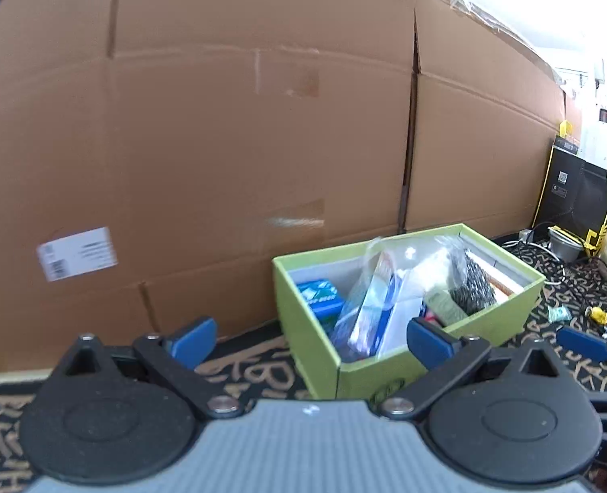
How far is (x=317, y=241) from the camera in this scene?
0.352 meters

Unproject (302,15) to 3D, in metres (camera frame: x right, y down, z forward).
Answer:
(-0.002, -0.229, 0.232)

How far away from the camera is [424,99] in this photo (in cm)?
33.1

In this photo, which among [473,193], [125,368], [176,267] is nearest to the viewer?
[125,368]

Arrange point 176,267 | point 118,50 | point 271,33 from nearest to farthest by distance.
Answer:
1. point 118,50
2. point 271,33
3. point 176,267

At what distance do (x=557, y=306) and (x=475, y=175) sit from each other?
257mm

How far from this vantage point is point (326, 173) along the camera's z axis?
0.321 meters

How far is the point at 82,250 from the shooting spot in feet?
0.760

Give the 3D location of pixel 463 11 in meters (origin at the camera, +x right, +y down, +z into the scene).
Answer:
(0.237, -0.354, 0.294)

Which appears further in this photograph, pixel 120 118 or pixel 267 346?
pixel 267 346

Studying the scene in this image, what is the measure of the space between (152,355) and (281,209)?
0.814 feet

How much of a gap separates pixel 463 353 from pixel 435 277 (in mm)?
258

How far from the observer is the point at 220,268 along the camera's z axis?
0.307 metres

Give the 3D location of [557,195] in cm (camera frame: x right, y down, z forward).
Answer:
(61.0, -12.4, 51.7)

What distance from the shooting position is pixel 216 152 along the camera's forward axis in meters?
0.260

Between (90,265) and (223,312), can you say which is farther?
(223,312)

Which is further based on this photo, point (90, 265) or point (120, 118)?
point (90, 265)

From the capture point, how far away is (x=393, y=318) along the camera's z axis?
0.260 meters

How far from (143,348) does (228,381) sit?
0.204 metres

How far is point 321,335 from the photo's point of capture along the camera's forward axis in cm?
20.2

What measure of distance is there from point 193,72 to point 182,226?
14.6 cm

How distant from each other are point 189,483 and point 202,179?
0.857ft

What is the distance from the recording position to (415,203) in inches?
15.55
